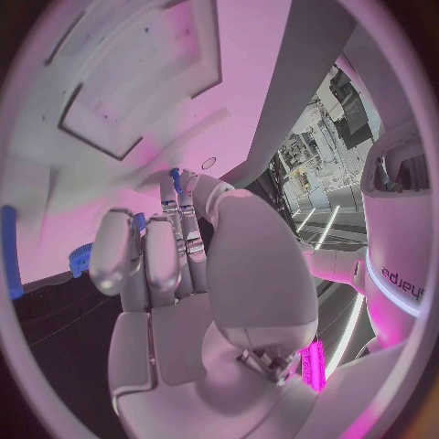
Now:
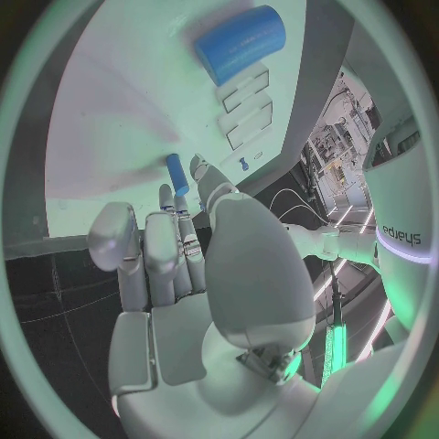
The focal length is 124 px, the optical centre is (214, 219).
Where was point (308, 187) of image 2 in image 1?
[277, 197]
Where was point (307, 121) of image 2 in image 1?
[287, 116]
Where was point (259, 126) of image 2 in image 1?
[185, 89]
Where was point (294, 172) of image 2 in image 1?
[261, 180]
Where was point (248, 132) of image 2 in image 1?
[151, 106]
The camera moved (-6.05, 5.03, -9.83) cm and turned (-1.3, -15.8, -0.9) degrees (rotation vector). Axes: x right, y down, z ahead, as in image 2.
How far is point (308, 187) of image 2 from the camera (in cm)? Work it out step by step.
In image 1: (277, 197)
Lens distortion: too large to triangulate
Estimated depth ≈ 63.8 cm
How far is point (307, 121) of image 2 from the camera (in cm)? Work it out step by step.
In image 1: (287, 116)
Lens distortion: too large to triangulate
Estimated depth ≈ 22.5 cm
